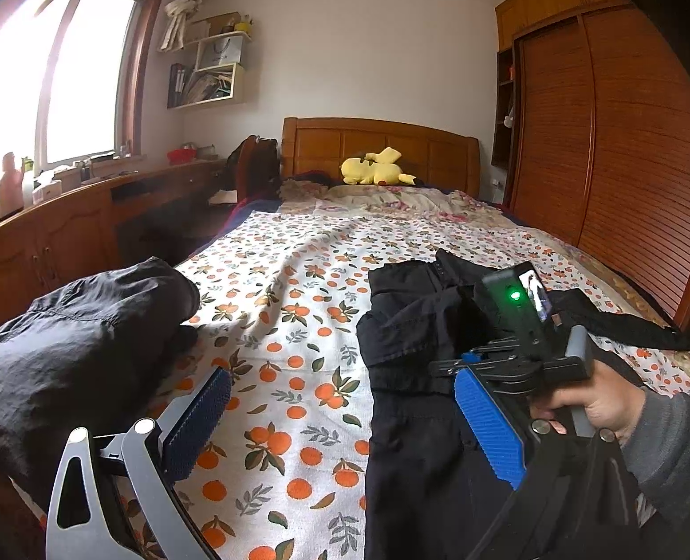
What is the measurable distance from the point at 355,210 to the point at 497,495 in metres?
1.207

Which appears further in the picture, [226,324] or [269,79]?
[269,79]

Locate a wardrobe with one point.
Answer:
(610, 148)

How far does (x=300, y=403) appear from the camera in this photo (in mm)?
278

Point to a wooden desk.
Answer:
(56, 233)

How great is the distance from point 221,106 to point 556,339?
7.724 ft

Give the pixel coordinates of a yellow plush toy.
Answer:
(375, 168)

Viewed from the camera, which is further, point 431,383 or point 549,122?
point 549,122

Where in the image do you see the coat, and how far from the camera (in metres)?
[411, 330], 0.300 metres

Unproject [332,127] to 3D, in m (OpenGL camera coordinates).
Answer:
(-0.087, 1.089, -1.735)

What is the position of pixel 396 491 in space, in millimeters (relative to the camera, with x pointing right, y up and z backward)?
(40, -163, -162)

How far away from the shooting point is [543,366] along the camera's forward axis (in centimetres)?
16.1

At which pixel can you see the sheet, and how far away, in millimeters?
[300, 348], 363 millimeters

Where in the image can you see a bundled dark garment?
(78, 330)

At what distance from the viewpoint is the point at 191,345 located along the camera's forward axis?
32.3 cm

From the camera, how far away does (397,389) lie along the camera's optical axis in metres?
0.288

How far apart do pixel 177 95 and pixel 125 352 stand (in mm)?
2146

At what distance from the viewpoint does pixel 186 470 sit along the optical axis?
0.060 m

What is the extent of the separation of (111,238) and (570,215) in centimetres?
207.5

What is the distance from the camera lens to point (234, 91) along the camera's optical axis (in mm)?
1464

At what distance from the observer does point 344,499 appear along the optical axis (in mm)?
167

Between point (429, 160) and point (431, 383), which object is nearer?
point (431, 383)

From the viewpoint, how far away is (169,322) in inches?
11.09
